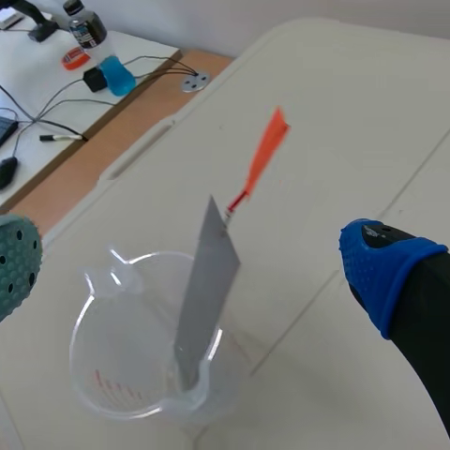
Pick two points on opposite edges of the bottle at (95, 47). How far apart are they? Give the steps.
Physical size ≈ 5.7 cm
Edges: (88, 53), (108, 39)
Size in the image = √((108 − 88)² + (53 − 39)²) = 24 px
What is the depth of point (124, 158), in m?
0.440
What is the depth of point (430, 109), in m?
0.329
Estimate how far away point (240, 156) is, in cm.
37.4
